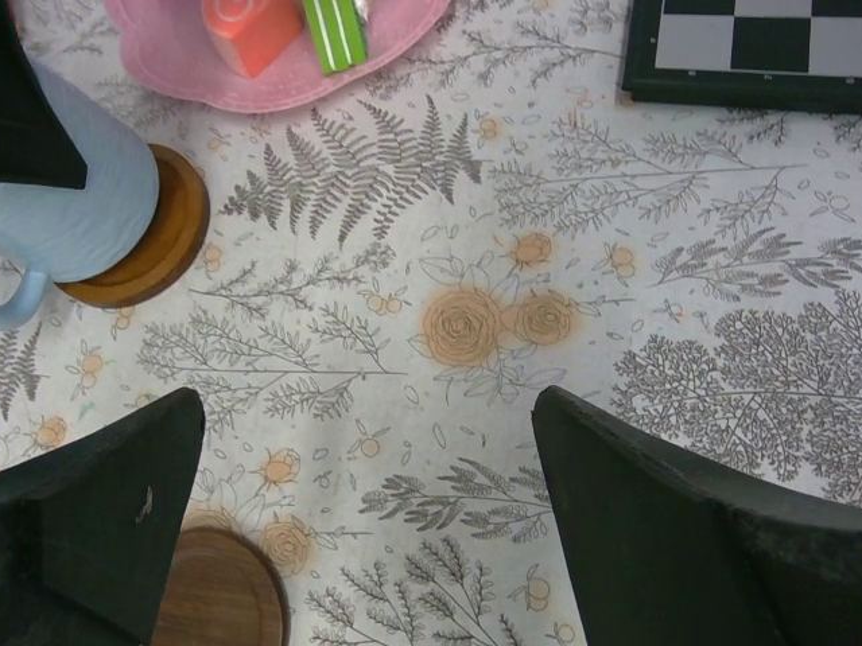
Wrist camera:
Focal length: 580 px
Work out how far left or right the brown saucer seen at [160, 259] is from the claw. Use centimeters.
Left 12 cm
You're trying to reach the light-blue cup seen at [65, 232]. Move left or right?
Left
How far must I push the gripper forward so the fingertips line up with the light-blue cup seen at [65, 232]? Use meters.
0.14 m
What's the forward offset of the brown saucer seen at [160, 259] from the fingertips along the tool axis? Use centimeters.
17 cm
